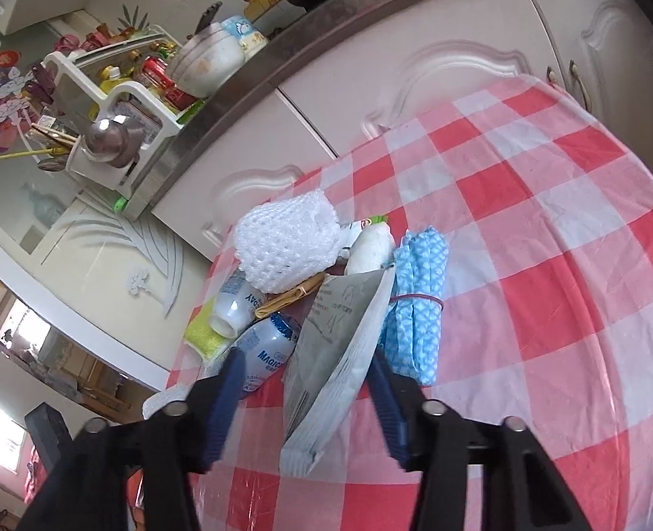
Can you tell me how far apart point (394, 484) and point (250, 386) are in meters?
0.140

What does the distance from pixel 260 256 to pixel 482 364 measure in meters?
0.157

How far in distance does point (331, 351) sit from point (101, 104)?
0.563m

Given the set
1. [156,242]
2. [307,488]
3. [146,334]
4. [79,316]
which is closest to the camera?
[307,488]

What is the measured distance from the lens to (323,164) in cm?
43.7

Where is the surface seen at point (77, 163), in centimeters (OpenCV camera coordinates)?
(-45.0, -19.8, 35.5)

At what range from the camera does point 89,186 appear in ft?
1.612

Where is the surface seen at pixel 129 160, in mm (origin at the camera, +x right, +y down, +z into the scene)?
(-354, -199, 411)

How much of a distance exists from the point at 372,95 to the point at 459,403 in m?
0.376

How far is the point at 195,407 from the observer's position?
0.075 meters

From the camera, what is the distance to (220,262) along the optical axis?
1.538ft

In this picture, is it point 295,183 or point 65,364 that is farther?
point 65,364

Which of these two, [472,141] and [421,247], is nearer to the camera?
[421,247]

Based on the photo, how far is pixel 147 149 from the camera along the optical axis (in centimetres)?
41.7

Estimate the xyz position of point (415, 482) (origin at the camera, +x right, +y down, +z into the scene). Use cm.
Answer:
(5.1, 11.4, 11.6)

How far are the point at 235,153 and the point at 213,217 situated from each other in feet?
0.532

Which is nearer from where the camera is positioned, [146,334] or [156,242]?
[146,334]

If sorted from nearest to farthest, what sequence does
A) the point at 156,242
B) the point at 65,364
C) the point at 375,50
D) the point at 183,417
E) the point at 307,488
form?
1. the point at 183,417
2. the point at 307,488
3. the point at 375,50
4. the point at 156,242
5. the point at 65,364

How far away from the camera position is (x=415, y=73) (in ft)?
1.020

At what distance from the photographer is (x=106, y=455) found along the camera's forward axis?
47 millimetres

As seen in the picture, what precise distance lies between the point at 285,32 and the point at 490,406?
41.0cm

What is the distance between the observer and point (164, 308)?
1.969ft

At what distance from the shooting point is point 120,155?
15.20 inches
